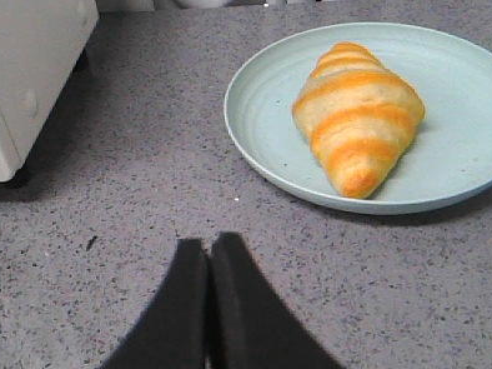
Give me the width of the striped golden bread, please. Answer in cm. 7.9 centimeters.
